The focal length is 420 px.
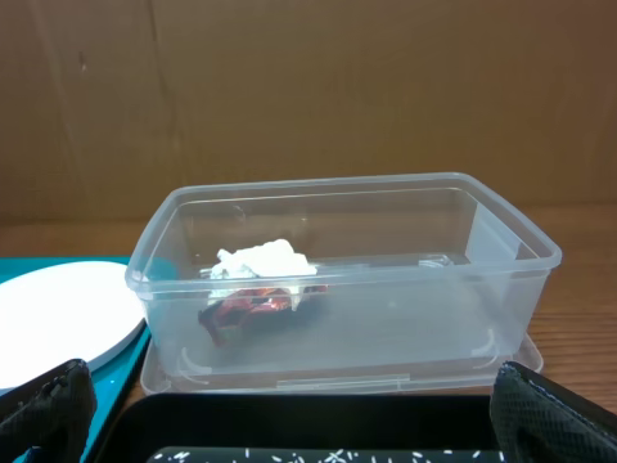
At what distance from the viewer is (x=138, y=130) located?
567 mm

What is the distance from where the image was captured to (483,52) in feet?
1.765

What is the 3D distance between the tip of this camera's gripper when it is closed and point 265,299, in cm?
19.5

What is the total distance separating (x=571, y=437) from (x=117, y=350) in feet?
1.126

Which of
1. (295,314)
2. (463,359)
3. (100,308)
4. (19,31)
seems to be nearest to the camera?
(295,314)

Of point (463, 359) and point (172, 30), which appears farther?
point (172, 30)

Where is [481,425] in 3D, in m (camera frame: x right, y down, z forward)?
(0.108, 0.121, 0.264)

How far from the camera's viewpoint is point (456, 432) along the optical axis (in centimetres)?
26.7

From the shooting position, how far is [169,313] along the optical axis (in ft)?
0.954

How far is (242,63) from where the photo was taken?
532mm

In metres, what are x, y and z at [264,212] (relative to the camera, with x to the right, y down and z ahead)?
(-0.048, -0.020, 0.448)

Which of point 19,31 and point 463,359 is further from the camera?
point 19,31

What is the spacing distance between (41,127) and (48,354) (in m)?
0.357

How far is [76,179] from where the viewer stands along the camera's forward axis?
597 millimetres

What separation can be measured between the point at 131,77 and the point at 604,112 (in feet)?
2.093

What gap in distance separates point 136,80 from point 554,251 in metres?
0.510

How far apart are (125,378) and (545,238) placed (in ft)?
1.102

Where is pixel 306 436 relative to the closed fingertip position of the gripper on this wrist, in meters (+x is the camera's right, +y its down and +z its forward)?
(0.003, 0.099, 0.176)

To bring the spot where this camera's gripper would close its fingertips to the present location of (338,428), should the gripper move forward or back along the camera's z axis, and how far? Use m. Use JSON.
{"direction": "forward", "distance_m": 0.173}

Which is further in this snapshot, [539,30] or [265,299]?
[539,30]

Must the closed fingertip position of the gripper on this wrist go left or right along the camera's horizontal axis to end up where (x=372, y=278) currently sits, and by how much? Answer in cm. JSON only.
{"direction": "right", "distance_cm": 4.6}

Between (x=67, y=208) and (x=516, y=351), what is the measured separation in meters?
0.616

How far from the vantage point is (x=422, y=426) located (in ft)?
0.871

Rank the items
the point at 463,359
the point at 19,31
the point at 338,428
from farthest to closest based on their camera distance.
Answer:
the point at 19,31 → the point at 463,359 → the point at 338,428

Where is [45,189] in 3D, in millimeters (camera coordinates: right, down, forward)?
(-393, -62, 602)

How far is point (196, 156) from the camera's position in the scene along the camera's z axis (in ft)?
1.925

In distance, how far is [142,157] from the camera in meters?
0.585
